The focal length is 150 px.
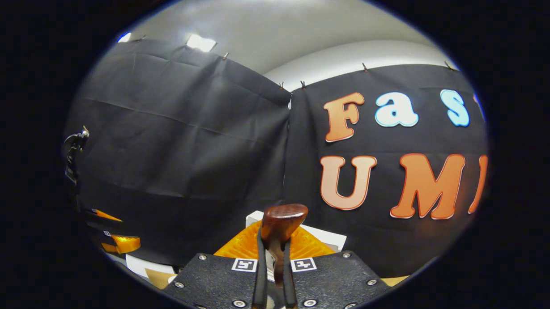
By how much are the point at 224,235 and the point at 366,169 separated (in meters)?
1.028

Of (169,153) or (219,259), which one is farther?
(169,153)

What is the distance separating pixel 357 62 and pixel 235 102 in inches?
39.63

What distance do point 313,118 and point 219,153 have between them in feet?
2.185

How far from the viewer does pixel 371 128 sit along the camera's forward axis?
59.8cm

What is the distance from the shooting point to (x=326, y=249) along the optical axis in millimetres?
78

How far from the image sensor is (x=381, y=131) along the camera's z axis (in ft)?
1.806

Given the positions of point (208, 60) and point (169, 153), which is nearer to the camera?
point (169, 153)

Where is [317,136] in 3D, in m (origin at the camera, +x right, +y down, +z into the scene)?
(0.268, -0.127, 0.863)

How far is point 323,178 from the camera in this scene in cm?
76.8

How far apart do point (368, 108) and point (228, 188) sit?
102.9 centimetres

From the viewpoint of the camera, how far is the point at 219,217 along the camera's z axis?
842 millimetres

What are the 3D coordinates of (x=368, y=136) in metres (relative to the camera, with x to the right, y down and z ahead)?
(0.465, -0.105, 0.606)

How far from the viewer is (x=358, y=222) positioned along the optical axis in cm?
53.9

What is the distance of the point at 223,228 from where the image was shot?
0.848 m

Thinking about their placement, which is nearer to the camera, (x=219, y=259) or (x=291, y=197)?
(x=219, y=259)

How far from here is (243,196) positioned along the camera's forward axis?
1014 mm
